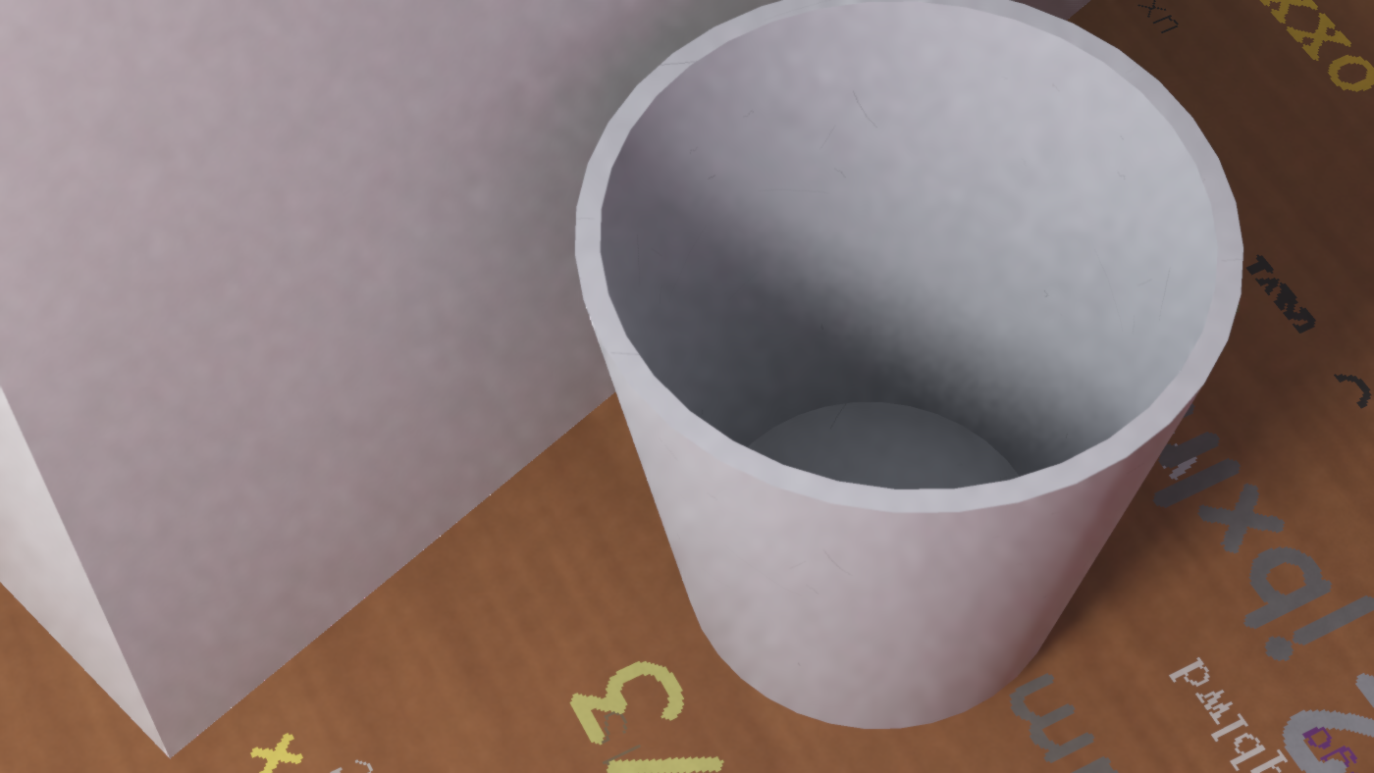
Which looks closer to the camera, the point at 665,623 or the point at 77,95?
the point at 77,95

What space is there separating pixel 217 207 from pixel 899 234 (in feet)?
0.353

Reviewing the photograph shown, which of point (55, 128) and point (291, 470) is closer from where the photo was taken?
point (55, 128)

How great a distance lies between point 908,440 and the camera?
13.91 inches

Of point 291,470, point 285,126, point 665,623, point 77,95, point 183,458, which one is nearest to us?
point 77,95

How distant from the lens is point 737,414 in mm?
346

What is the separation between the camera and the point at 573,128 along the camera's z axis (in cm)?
30.8

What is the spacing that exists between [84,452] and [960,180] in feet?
0.404

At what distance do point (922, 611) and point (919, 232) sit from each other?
65mm

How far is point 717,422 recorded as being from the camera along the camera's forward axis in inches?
13.46

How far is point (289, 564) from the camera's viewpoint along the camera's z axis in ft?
1.056

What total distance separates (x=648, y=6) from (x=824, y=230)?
45 mm

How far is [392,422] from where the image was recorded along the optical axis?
31.9 cm

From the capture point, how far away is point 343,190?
0.278m

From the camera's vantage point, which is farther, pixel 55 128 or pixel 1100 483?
pixel 1100 483

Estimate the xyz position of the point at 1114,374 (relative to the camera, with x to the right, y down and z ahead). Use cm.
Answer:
(5.7, -0.2, 31.5)

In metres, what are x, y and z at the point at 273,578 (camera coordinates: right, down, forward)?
(-0.056, 0.026, 0.321)

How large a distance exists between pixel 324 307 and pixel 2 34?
0.075 m

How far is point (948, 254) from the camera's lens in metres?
0.332

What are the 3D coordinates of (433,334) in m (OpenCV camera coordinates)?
(-0.034, -0.007, 0.313)

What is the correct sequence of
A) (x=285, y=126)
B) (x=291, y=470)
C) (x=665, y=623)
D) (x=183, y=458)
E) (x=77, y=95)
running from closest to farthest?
(x=77, y=95), (x=285, y=126), (x=183, y=458), (x=291, y=470), (x=665, y=623)

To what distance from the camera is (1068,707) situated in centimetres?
33.3

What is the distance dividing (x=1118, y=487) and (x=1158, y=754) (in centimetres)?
6.9
